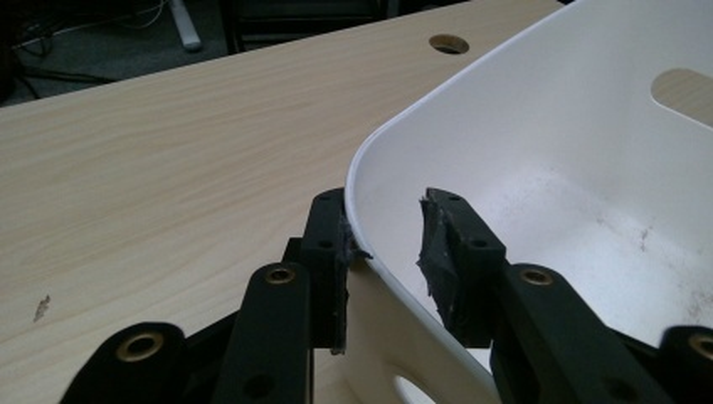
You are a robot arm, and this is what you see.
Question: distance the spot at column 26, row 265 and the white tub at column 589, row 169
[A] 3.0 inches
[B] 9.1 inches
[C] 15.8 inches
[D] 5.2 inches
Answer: C

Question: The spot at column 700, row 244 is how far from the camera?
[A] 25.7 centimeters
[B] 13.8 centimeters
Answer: A

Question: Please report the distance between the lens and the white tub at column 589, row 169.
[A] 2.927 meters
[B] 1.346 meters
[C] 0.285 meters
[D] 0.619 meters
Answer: C

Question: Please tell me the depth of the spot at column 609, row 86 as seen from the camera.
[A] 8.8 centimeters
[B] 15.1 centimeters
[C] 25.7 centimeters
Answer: C

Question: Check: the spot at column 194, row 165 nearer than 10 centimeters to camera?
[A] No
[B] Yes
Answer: A

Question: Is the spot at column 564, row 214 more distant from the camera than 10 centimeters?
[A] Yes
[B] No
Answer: A

